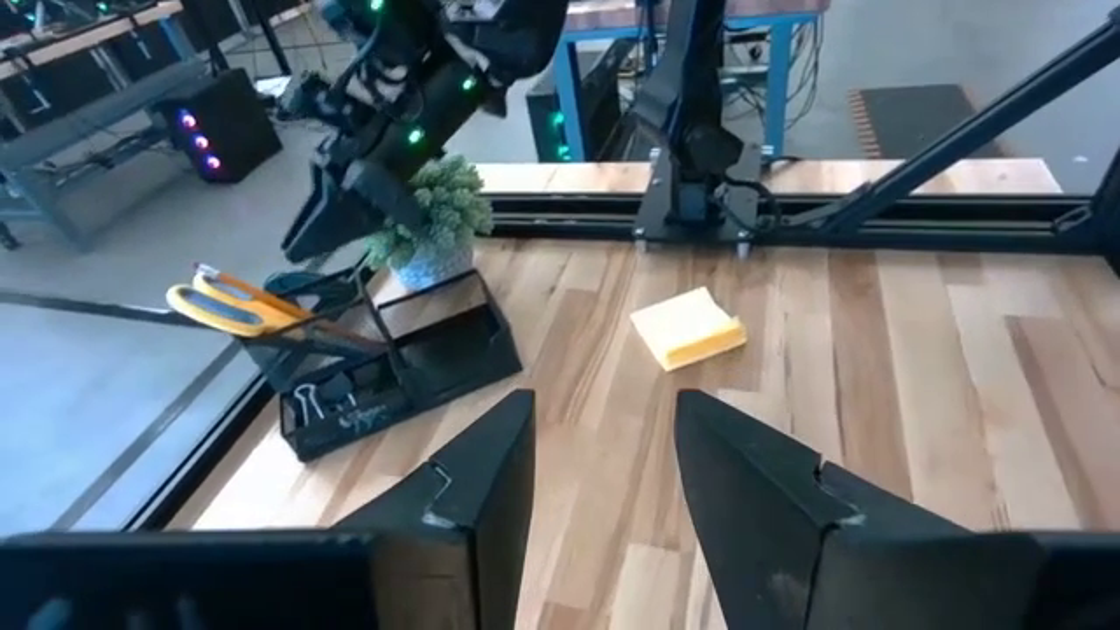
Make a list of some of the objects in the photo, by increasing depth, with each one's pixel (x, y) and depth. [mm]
orange-handled scissors: [238, 314]; 456 mm
yellow sticky note pad: [690, 328]; 509 mm
black desk organizer: [448, 340]; 565 mm
black floor mat: [900, 121]; 2403 mm
blue metal workbench: [28, 191]; 2683 mm
black computer tower: [224, 128]; 3133 mm

